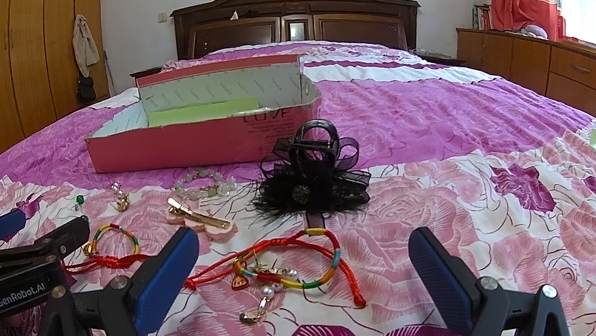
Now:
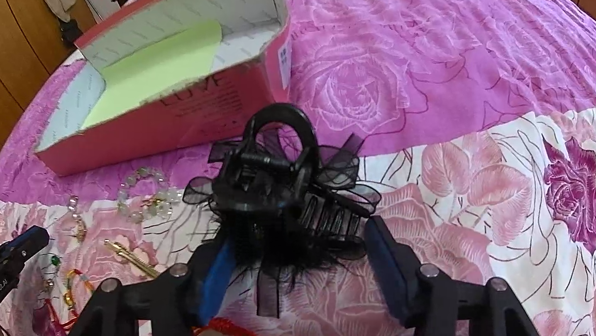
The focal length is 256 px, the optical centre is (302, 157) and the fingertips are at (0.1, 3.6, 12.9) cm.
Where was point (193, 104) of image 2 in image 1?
[263, 125]
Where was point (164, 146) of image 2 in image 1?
[222, 159]
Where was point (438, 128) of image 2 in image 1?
[412, 155]
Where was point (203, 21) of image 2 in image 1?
[247, 97]
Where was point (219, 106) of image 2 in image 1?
[278, 131]
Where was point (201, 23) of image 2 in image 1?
[245, 98]
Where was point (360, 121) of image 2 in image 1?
[363, 154]
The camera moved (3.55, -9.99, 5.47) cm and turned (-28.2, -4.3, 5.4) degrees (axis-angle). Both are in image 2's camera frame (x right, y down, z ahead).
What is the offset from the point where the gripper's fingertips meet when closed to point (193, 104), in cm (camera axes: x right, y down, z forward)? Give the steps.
In image 1: (263, 125)
Lens distortion: small
With the camera's turn undone = (263, 125) rotated by (28.2, 4.3, -5.4) degrees = (267, -19)
Shift in y = -19 − 104 = -123 px
Pixels from centre = -19 − 157 = -176 px
Depth = (focal length × move down − pixels from centre × move ahead) ÷ shift = (256 × (-9.99) − (-176) × 5.47) ÷ (-123) = (-2557.44 − (-962.72)) ÷ (-123) = -1594.72 ÷ (-123) = 13.0 cm
Right of the camera ≈ -6.0 cm
Down from the camera ≈ -2.9 cm
Offset = (right, down, depth) − fingertips = (-6.0, -2.9, 13.0) − (0.1, 3.6, 12.9) = (-6.1, -6.5, 0.1) cm
Would the fingertips close on that exact spot? no
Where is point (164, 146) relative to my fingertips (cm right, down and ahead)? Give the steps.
In image 1: (222, 159)
Lens distortion: significant, but it mostly cancels in the depth
With the camera's turn undone = (222, 159) rotated by (28.2, 4.3, -5.4) degrees = (229, 32)
Shift in y = 32 − 146 = -114 px
Pixels from centre = 32 − 157 = -125 px
Depth = (focal length × move down − pixels from centre × move ahead) ÷ shift = (256 × (-9.99) − (-125) × 5.47) ÷ (-114) = (-2557.44 − (-683.75)) ÷ (-114) = -1873.69 ÷ (-114) = 16.4 cm
Right of the camera ≈ -9.9 cm
Down from the camera ≈ -0.8 cm
Offset = (right, down, depth) − fingertips = (-9.9, -0.8, 16.4) − (0.1, 3.6, 12.9) = (-10.0, -4.4, 3.5) cm
Would the fingertips close on that exact spot? no
